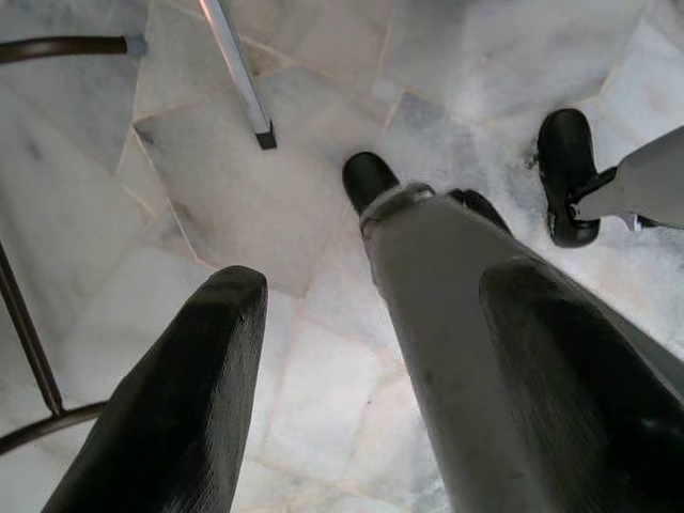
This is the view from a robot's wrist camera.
**Question:** what depth is the marble floor at (x=236, y=182) at
No need to be exact. Tell me briefly.
**Answer:** Somewhere near 60 centimetres.

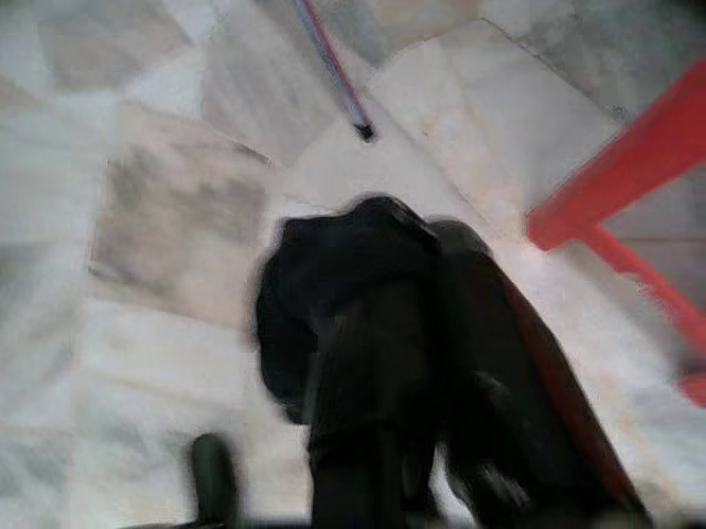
**Question:** what depth is the bunched black cloth at (x=362, y=283) at
No need to be exact. Tell me briefly.
**Answer:** Somewhere near 7 centimetres.

